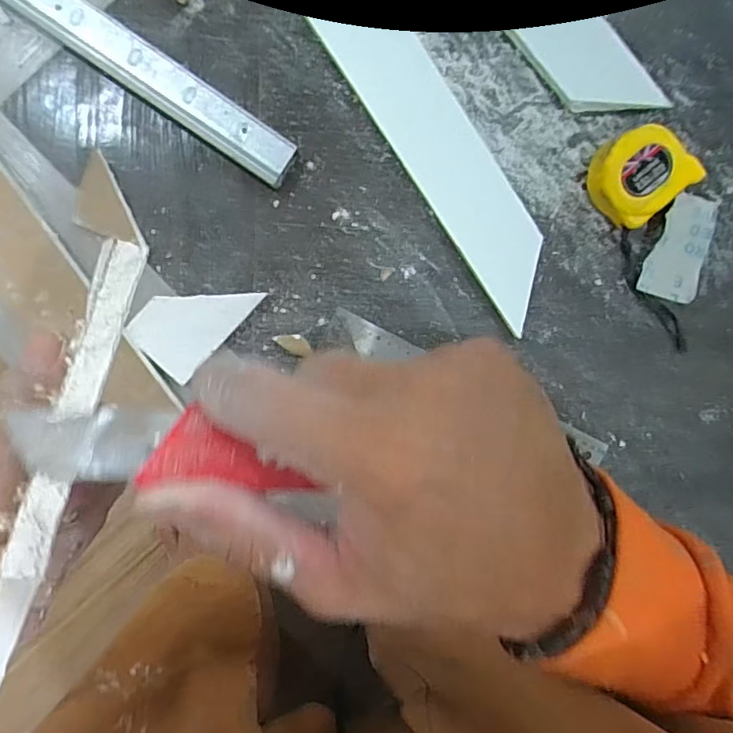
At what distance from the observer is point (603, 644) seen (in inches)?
6.57

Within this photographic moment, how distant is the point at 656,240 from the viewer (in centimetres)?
51.1

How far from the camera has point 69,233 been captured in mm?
457

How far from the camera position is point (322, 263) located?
0.494m

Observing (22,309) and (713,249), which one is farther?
(713,249)

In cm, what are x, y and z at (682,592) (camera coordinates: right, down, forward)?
(10.9, 7.8, 18.3)

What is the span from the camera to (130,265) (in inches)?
6.38

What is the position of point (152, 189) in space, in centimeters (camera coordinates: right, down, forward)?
(-19.0, -15.8, 47.1)

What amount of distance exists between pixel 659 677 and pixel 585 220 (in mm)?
436

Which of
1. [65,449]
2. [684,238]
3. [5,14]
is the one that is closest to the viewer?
[65,449]

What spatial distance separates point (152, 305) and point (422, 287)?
0.810 ft

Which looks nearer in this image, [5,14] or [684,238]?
[5,14]

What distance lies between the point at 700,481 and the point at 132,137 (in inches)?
25.34

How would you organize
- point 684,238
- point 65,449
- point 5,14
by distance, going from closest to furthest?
point 65,449 < point 5,14 < point 684,238

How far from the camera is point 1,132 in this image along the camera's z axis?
0.448 meters

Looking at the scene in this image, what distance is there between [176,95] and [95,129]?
7.7 centimetres

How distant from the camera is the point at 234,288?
1.602ft

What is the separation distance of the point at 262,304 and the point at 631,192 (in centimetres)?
35.0

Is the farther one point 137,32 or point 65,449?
point 137,32

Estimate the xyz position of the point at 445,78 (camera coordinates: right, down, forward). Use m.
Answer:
(0.072, -0.266, 0.489)

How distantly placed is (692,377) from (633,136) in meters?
0.252

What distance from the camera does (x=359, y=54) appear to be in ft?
1.564

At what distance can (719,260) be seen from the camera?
541 millimetres
